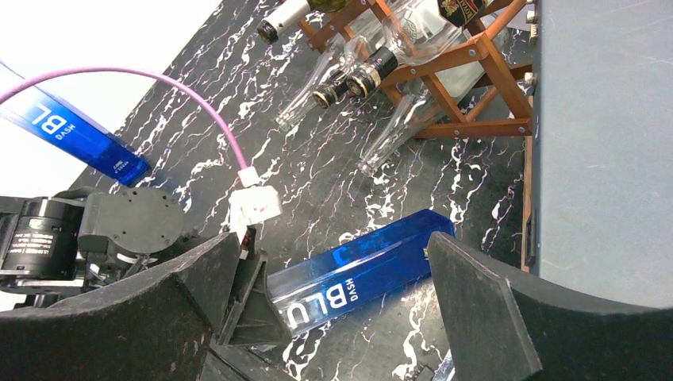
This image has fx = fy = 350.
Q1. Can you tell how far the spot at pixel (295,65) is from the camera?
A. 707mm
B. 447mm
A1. A. 707mm

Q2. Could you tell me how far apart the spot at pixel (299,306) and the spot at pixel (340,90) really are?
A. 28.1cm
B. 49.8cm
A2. A. 28.1cm

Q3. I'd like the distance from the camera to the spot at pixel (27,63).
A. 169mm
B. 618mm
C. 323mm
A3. B. 618mm

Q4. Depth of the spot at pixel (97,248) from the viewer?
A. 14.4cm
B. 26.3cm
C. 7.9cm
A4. B. 26.3cm

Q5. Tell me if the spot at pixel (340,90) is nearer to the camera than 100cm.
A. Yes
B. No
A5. A. Yes

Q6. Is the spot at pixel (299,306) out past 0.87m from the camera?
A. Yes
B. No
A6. B. No

